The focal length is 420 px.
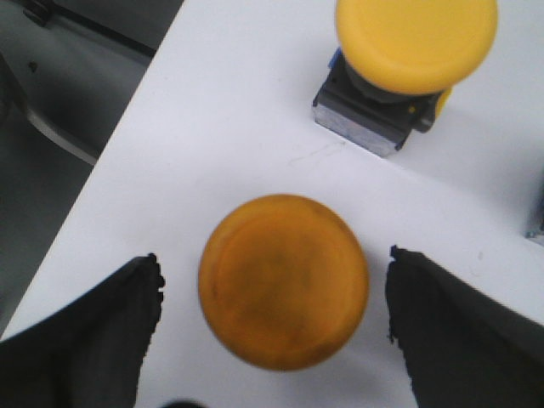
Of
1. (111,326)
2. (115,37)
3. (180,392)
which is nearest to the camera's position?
(111,326)

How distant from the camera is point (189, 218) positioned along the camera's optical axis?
0.170m

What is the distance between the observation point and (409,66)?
9.7cm

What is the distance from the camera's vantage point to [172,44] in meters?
0.183

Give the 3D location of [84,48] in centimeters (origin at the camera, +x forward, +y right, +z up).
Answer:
(98.8, -44.2, 32.2)

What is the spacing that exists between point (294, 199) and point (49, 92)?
3.447ft

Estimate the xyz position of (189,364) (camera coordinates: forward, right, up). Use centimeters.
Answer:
(16.2, -3.2, -6.9)

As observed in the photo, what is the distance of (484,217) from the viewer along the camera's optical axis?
16.4 centimetres

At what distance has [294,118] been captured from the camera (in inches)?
6.88

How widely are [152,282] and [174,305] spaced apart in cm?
5.8

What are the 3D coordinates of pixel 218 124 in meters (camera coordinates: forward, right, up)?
(0.176, -0.023, 0.026)

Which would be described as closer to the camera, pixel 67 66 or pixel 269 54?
pixel 269 54

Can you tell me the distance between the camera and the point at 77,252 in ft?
0.560

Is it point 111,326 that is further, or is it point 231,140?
point 231,140

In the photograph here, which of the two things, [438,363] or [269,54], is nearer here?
[438,363]

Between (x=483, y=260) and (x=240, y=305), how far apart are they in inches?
4.46

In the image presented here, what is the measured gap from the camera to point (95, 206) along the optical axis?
17.3 cm

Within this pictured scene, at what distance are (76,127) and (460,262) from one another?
0.967 meters

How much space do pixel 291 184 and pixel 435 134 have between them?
0.062m

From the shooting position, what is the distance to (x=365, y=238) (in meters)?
0.166

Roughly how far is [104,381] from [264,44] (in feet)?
0.467

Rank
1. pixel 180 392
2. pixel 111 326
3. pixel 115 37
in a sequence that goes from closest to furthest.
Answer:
1. pixel 111 326
2. pixel 180 392
3. pixel 115 37

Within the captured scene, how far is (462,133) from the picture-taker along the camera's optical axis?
0.170m
